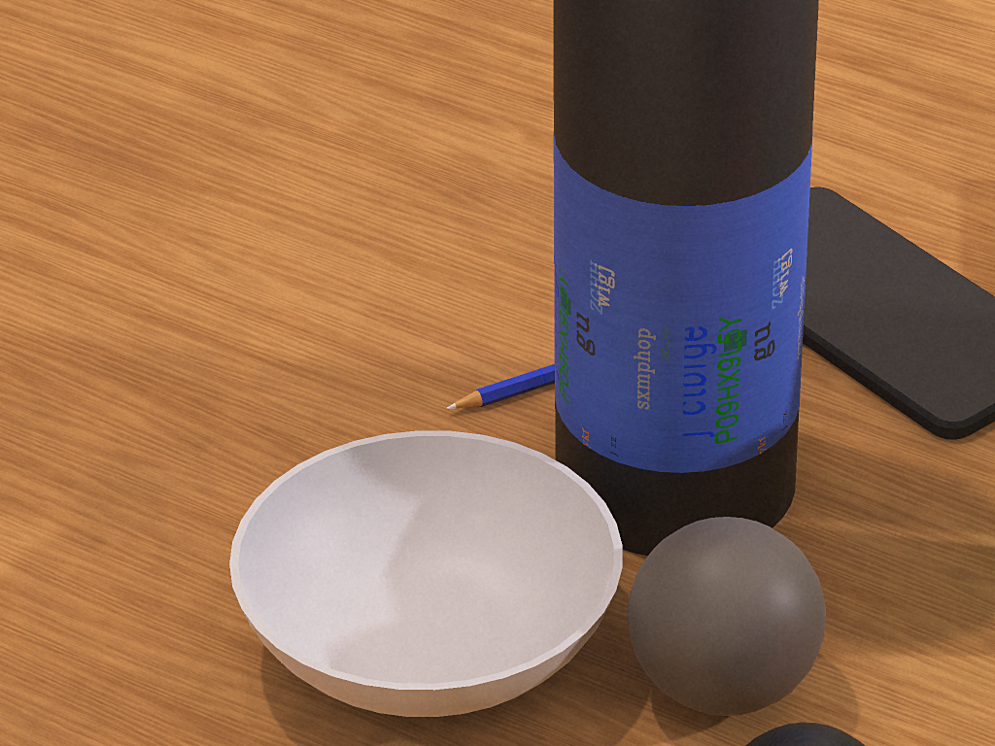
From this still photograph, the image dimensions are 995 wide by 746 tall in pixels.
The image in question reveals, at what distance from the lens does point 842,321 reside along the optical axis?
4.607 ft

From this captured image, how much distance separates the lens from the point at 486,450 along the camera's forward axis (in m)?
1.300

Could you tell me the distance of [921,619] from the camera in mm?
1283

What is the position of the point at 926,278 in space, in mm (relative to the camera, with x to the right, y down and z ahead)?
(167, -37, 1425)

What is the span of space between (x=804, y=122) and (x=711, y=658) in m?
0.181

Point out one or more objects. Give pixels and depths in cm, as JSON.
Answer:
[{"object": "ball", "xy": [726, 616], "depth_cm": 120.3}]

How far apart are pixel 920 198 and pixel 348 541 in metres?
0.316

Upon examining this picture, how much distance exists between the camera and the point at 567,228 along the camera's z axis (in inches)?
49.23

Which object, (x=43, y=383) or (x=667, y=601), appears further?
(x=43, y=383)

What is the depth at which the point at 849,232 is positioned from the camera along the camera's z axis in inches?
57.05

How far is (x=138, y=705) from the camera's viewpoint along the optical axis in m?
1.254

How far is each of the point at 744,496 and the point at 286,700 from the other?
0.180 meters

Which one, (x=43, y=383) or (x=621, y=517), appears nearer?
(x=621, y=517)

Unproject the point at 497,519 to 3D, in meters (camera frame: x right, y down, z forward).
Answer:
(0.000, 0.052, 1.302)

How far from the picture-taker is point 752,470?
4.250ft

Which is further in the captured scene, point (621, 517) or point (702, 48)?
point (621, 517)

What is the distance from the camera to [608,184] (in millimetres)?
1219

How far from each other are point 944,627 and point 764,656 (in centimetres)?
10.0
